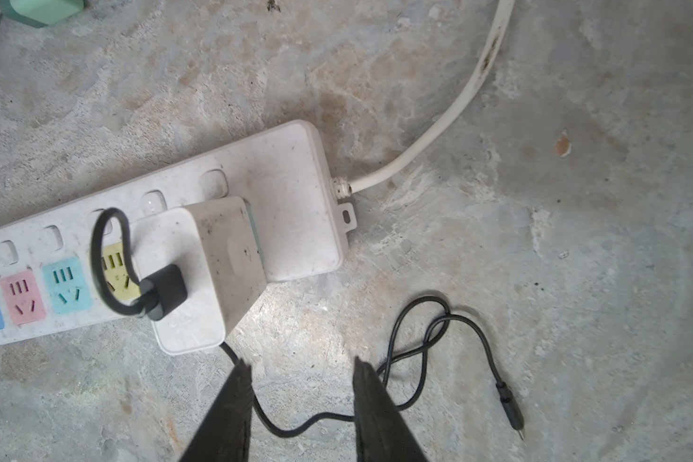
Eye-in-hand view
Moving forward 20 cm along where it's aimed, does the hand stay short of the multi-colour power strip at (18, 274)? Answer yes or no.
no
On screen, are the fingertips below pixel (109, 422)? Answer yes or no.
no
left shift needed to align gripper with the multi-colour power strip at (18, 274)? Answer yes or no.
yes
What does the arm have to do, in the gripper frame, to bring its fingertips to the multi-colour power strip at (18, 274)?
20.7 cm to the left, 6.0 cm down and 11.6 cm forward
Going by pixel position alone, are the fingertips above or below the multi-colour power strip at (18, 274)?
below
